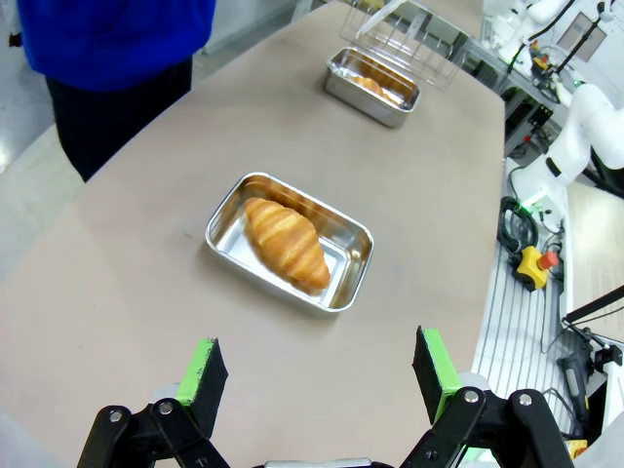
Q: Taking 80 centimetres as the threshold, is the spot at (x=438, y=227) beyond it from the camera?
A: nope
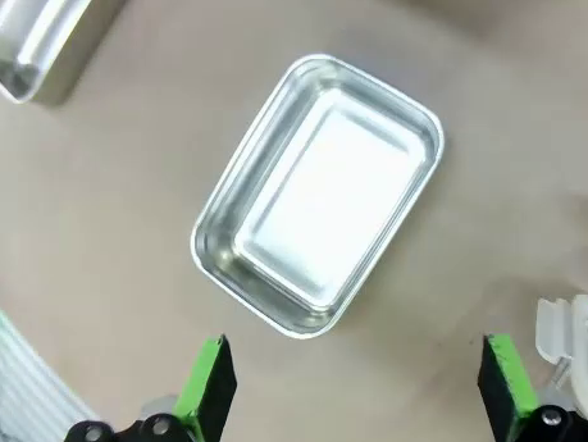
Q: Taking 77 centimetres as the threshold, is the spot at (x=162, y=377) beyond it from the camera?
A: nope
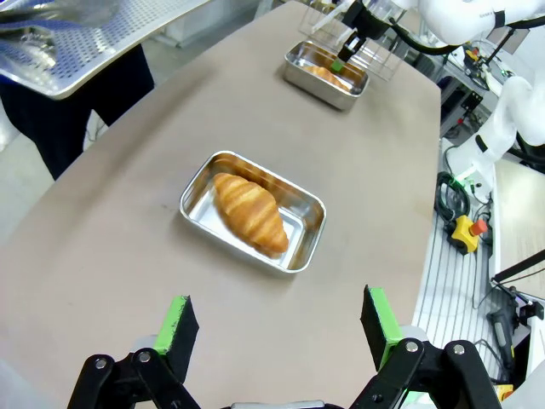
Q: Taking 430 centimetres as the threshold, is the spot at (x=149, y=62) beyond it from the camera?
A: nope
